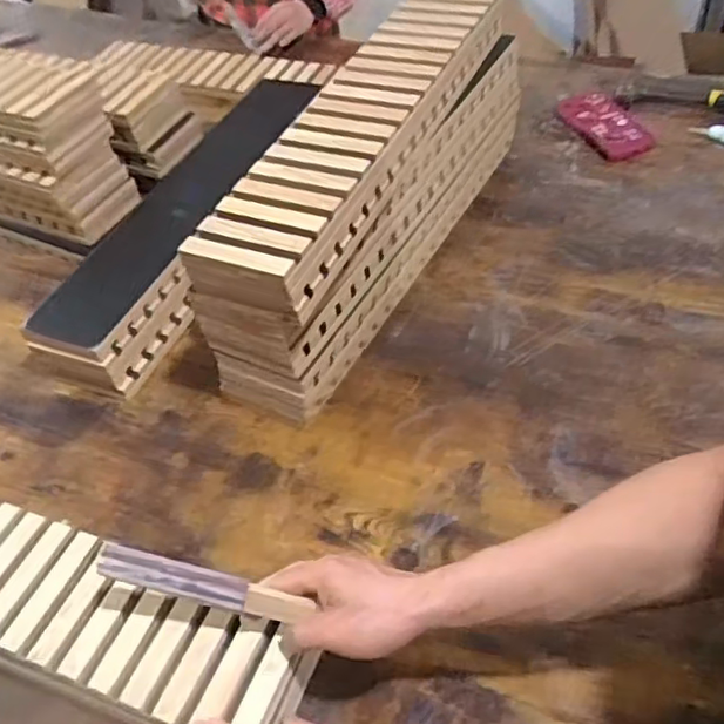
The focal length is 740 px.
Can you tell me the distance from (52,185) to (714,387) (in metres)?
0.846

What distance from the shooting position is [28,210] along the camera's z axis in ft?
3.505

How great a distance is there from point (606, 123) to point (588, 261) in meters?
0.256

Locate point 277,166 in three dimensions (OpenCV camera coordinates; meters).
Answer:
(-0.083, -0.194, 0.731)

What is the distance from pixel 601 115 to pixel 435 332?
0.453 m

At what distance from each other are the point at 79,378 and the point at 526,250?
575 mm

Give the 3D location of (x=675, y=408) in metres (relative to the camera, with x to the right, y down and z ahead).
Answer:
(0.316, 0.047, 0.739)

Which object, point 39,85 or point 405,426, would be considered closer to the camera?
point 405,426

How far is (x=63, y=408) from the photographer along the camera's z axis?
876 mm

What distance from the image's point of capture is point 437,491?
0.724 meters

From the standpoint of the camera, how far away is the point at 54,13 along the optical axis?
1.548 metres

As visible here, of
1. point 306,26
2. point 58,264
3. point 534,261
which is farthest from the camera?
point 306,26

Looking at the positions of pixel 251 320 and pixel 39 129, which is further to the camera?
pixel 39 129

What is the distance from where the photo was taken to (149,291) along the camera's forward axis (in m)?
0.874

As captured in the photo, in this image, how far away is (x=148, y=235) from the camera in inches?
36.12

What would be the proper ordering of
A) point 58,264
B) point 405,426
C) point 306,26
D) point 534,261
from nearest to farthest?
1. point 405,426
2. point 534,261
3. point 58,264
4. point 306,26

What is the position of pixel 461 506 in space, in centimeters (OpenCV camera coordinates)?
(9.7, 14.0, 71.0)

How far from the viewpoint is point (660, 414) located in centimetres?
73.8

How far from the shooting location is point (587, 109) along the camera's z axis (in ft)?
3.513

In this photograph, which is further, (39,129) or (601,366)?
(39,129)

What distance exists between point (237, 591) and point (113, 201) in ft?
2.301

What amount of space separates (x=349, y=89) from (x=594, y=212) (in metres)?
0.358

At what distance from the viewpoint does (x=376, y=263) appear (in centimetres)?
80.8
